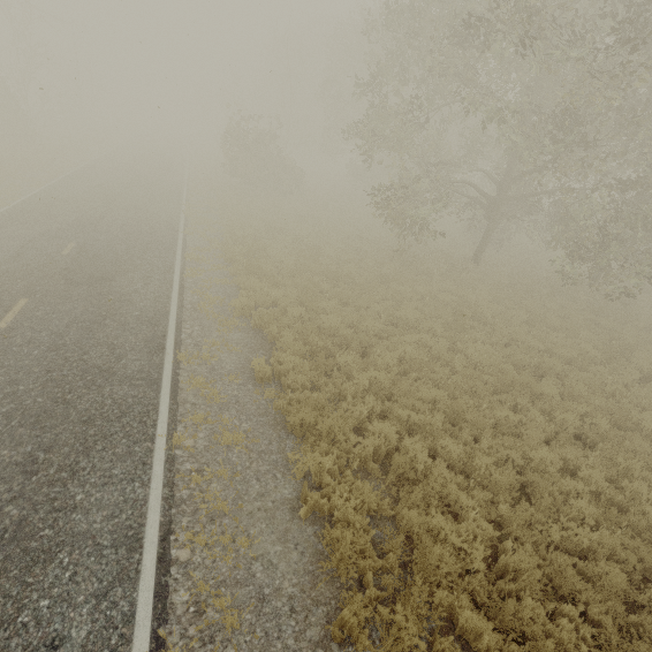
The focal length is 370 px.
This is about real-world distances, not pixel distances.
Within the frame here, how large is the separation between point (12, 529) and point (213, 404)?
3.54 metres

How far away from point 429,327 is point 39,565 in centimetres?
1119

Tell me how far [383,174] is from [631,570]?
1335 inches

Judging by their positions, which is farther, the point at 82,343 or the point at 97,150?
the point at 97,150

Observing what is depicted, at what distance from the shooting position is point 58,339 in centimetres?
839

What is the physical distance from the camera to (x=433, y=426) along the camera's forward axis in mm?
7944

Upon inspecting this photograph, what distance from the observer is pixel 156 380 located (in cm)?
788

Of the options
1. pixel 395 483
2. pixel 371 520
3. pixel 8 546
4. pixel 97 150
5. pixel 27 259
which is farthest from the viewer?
pixel 97 150

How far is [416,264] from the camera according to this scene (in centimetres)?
1756

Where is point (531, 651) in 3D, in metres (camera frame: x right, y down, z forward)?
(2.62, 4.15, 4.88)

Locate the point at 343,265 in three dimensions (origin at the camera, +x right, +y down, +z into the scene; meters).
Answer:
(0.77, -2.63, 15.85)

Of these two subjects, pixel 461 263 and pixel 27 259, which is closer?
pixel 27 259

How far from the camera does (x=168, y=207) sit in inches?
791

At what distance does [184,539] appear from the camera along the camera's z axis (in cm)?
526

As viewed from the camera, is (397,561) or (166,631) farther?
(397,561)

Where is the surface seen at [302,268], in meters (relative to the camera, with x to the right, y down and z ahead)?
(-0.97, -2.35, 15.02)

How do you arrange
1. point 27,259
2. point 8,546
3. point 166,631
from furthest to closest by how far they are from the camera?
point 27,259 > point 8,546 > point 166,631

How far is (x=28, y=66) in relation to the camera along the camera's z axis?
103 feet

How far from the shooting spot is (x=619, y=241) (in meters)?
14.4

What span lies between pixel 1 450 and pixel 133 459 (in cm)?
192

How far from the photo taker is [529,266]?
20.4m

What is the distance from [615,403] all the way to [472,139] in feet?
51.7

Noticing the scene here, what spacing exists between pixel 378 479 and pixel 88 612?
4.51 meters
